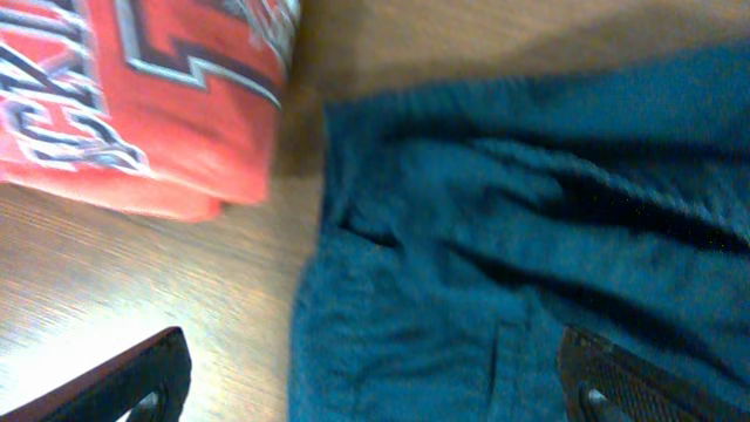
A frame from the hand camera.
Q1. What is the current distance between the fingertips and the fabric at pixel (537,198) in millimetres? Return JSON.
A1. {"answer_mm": 126}

